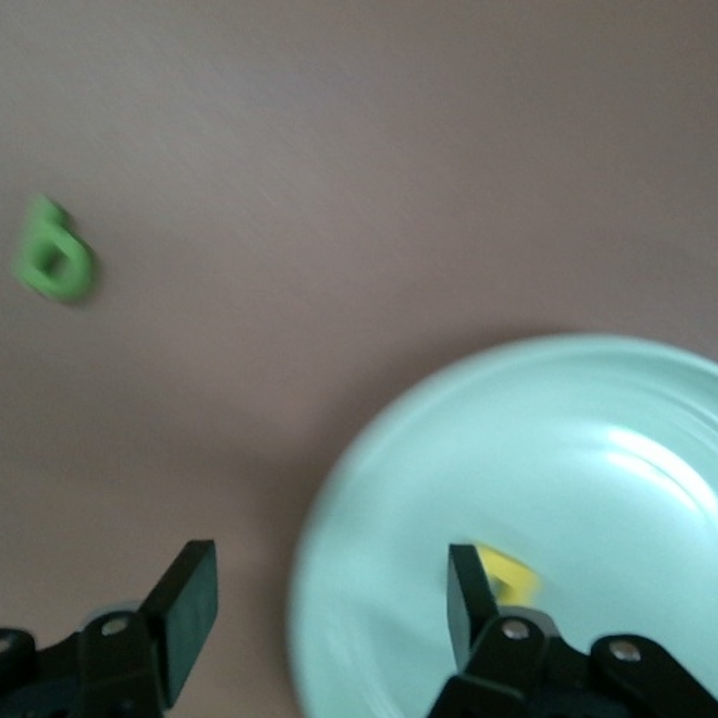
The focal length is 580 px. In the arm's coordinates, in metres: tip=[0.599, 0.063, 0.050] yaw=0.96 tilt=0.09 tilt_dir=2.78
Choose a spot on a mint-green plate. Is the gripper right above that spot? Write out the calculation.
Mint-green plate: pixel (673, 504)
Going straight down, the gripper lands at: (343, 531)
Error right in the picture: about 0.120 m
Error up in the picture: about 0.005 m
Picture right, in the arm's axes = (cos(yaw), sin(yaw)) = (cos(0.96), sin(0.96)) = (0.574, 0.819)
Picture up, in the arm's axes = (-sin(yaw), cos(yaw)) = (-0.819, 0.574)
Move = error right * picture right + error up * picture up = 0.120 * (0.574, 0.819) + 0.005 * (-0.819, 0.574) = (0.065, 0.101) m
Target = tip + move = (0.599, 0.063) + (0.065, 0.101) = (0.664, 0.164) m
Distance to move = sqrt(0.065^2 + 0.101^2) = 0.120 m
Lined up (within 0.02 m)? 0.120 >= 0.02, so no
